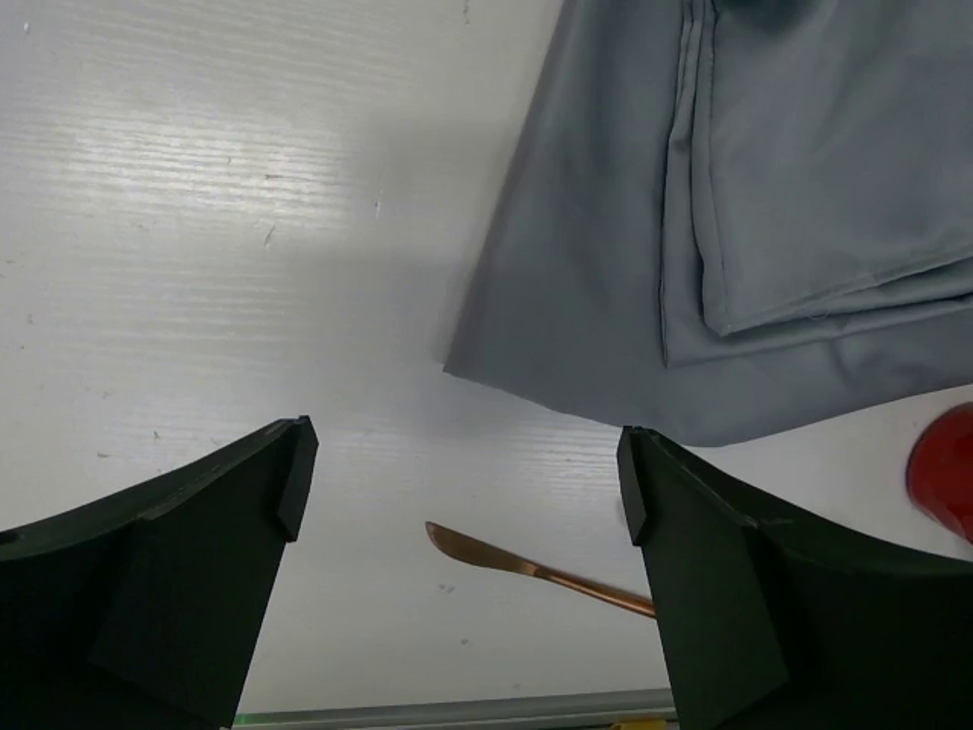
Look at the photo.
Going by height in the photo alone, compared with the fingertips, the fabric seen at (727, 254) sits higher.
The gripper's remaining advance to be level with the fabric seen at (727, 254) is 15.4 cm.
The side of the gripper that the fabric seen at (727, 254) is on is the right.
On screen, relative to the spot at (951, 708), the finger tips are higher.
